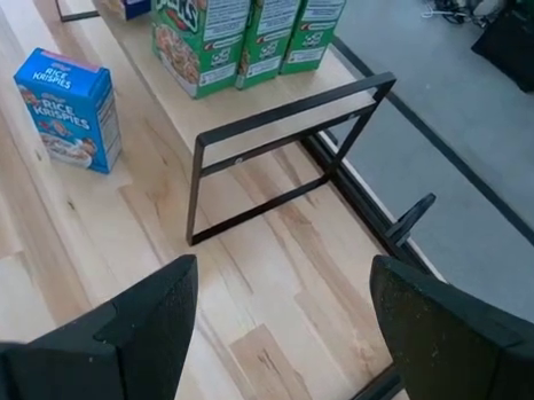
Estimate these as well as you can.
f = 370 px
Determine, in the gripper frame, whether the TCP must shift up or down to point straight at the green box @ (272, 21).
up
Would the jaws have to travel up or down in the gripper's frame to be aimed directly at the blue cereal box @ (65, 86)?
up
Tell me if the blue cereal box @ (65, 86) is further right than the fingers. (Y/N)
N
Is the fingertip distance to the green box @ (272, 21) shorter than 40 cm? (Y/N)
Y
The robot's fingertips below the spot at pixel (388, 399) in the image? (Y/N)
N
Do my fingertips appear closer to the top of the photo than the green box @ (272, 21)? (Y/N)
N
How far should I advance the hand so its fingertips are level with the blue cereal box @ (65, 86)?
25.1 cm
